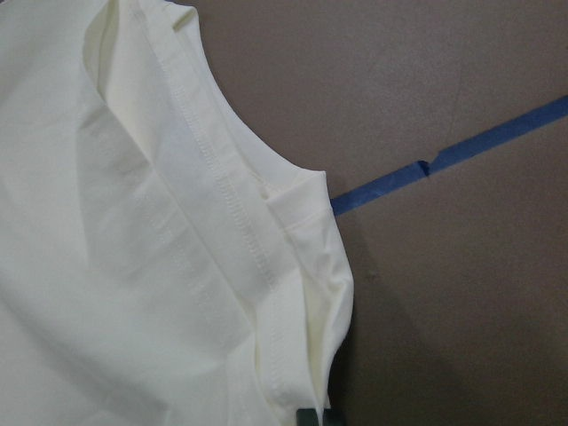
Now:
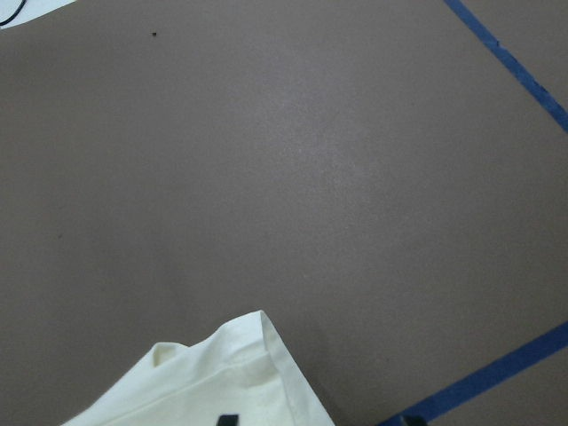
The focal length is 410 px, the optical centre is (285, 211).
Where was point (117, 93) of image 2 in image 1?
out of view
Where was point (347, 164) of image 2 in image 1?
out of view
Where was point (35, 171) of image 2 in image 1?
out of view
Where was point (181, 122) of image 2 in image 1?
out of view
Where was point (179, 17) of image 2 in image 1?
out of view
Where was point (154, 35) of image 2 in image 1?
out of view
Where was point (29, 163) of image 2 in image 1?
out of view
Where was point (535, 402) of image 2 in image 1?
out of view
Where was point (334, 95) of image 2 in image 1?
out of view
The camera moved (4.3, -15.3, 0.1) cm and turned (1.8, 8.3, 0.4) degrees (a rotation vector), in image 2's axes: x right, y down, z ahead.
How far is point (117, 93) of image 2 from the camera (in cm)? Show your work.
In image 1: out of view, so can't triangulate
Estimated depth ≈ 32.8 cm
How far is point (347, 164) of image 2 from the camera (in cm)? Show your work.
In image 1: out of view, so can't triangulate
Estimated depth ≈ 27.9 cm
